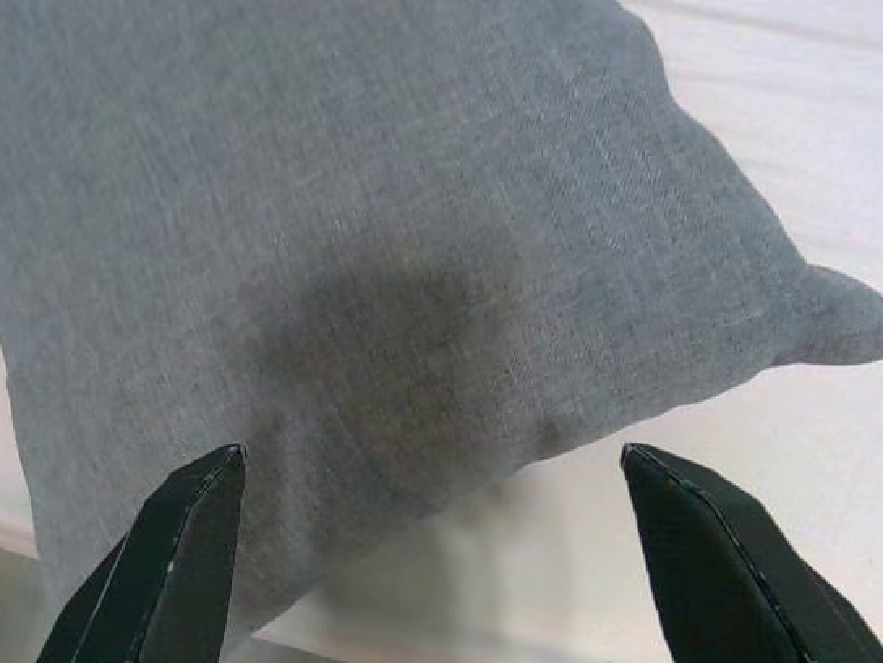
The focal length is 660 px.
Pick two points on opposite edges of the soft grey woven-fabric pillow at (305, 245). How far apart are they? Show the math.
Real span: about 21.1 cm
Edge pixels: (0, 335), (702, 129)
Span in pixels = sqrt((702 - 0)^2 + (335 - 129)^2) = 732 px
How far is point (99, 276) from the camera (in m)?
0.188
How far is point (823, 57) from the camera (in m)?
0.314
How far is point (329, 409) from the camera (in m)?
0.169
